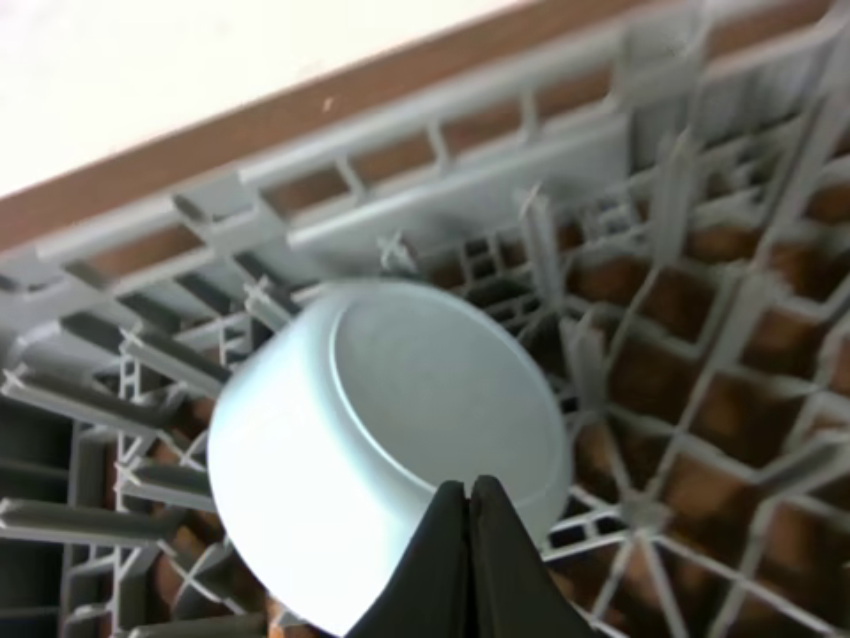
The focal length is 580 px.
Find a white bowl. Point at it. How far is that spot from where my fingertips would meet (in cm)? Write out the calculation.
Where the fingertips would meet: at (453, 527), depth ≈ 9.5 cm
White bowl: at (392, 399), depth ≈ 15.9 cm
Forward = object depth - fingertip depth = 15.9 - 9.5 = 6.4 cm
Right of the fingertips ≈ -1.7 cm
Down from the fingertips ≈ -1.2 cm
Total distance = sqrt(forward^2 + right^2 + down^2) = sqrt(6.4^2 + (-1.7)^2 + (-1.2)^2) = 6.7 cm
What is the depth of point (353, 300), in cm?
17.2
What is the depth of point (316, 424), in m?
0.145
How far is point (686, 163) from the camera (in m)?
0.211
